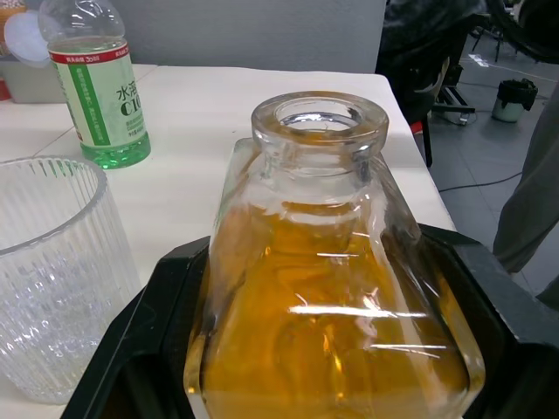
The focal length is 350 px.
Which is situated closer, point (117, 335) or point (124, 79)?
point (117, 335)

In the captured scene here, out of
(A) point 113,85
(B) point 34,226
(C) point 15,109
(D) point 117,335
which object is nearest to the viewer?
(D) point 117,335

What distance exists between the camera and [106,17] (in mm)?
276

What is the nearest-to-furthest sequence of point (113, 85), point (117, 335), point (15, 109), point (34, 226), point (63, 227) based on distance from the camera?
point (117, 335) < point (63, 227) < point (34, 226) < point (113, 85) < point (15, 109)

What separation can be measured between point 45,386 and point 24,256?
0.247 feet

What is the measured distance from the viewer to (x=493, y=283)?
64mm

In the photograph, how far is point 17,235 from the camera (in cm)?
15.3

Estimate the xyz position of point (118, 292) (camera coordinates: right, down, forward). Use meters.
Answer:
(-0.070, 0.036, 0.149)

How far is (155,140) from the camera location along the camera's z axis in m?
0.371

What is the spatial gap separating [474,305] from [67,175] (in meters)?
0.163

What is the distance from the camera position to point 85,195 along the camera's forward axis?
0.507 ft

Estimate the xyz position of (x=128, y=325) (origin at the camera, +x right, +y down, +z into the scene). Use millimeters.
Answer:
(-27, 21, 62)

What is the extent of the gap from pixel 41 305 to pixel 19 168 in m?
0.065

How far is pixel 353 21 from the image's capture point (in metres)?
0.563

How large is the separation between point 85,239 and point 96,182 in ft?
0.098

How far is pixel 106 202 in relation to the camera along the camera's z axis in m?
0.132

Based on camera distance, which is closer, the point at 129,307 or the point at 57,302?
the point at 129,307

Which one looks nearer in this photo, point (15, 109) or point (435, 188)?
point (435, 188)

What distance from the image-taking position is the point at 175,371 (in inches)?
2.37

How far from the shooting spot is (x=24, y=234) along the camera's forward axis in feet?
0.507

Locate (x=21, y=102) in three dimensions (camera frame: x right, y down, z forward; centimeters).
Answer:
(-33.7, -14.1, 44.4)

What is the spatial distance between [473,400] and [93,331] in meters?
0.141

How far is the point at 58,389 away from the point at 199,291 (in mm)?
131
